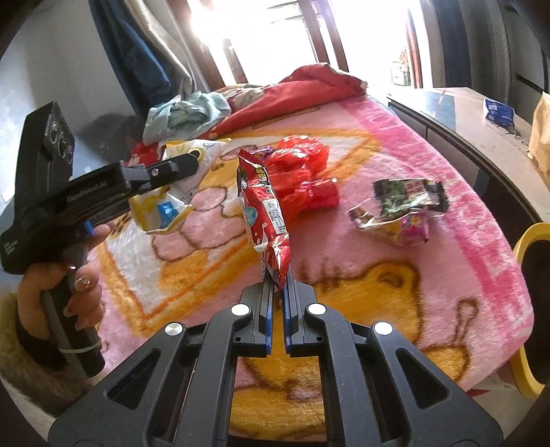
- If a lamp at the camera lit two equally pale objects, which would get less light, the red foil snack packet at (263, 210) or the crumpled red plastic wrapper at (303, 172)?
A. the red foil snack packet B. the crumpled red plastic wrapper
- B
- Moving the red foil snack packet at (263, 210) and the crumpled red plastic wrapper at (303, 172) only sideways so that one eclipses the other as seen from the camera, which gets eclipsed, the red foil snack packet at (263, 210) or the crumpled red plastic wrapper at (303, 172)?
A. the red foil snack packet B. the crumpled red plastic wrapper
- B
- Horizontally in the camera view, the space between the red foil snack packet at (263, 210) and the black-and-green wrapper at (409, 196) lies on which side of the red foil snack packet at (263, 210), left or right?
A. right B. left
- A
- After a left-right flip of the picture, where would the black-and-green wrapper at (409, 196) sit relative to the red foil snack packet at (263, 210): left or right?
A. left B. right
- A
